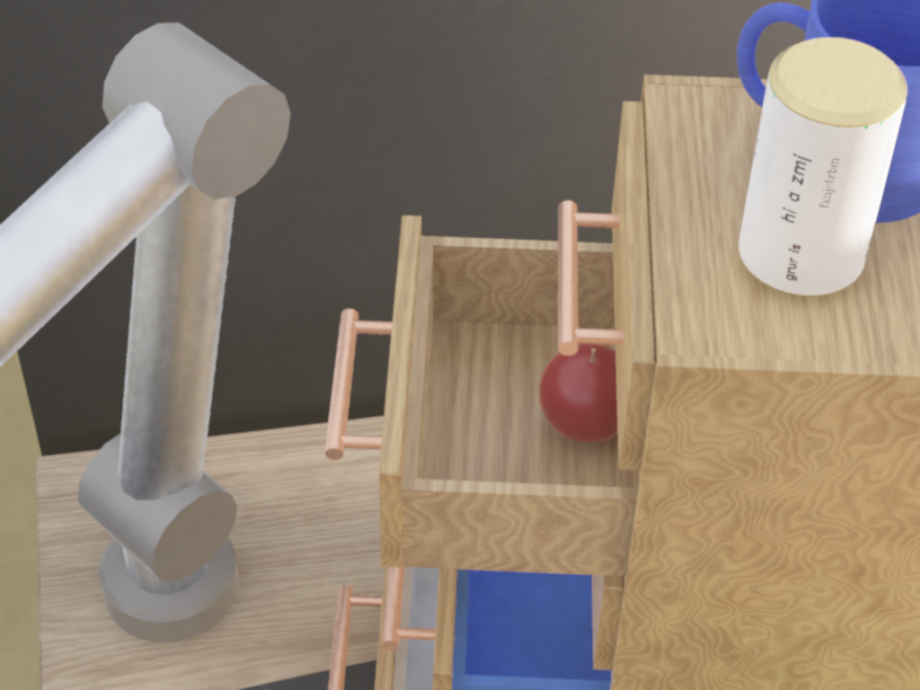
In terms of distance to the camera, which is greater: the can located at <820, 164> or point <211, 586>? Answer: Point <211, 586>.
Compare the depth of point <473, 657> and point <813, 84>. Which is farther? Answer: Point <473, 657>.
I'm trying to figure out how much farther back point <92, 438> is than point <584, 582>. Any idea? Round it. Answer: 1 ft.
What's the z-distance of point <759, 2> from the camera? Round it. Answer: 5 ft.
